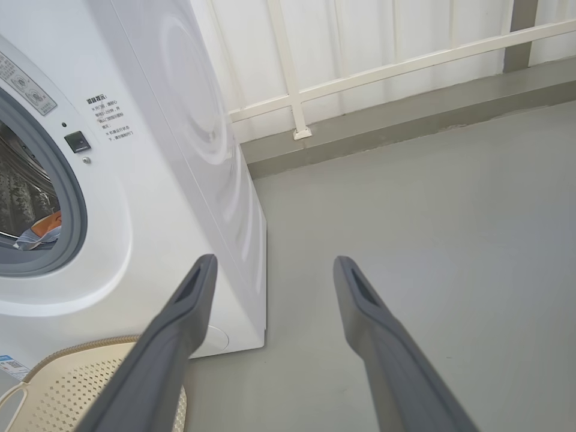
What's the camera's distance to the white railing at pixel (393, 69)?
1037 millimeters

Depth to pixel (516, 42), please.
1006 millimeters

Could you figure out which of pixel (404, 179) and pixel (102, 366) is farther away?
Pixel (404, 179)

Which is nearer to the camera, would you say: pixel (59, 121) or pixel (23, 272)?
Pixel (59, 121)

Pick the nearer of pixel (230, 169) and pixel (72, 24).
Pixel (72, 24)

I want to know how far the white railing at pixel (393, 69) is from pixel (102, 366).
1181 millimeters

